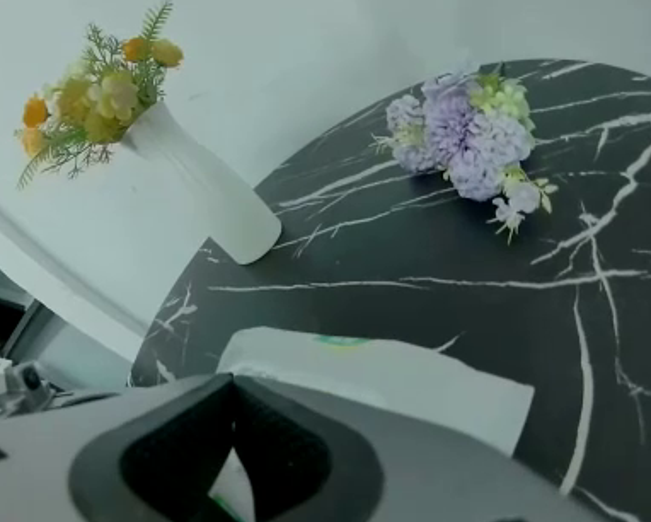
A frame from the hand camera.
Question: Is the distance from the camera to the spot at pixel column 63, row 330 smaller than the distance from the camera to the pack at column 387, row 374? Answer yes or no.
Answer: no

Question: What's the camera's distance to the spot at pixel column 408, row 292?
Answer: Roughly 21 cm from the viewpoint.

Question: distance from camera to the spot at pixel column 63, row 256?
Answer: 42 cm or so.

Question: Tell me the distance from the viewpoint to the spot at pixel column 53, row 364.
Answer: Estimated at 76 cm.

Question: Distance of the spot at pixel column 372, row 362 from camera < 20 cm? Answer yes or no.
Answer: yes

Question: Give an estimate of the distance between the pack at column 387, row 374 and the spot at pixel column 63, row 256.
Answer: It comes to 72 cm.

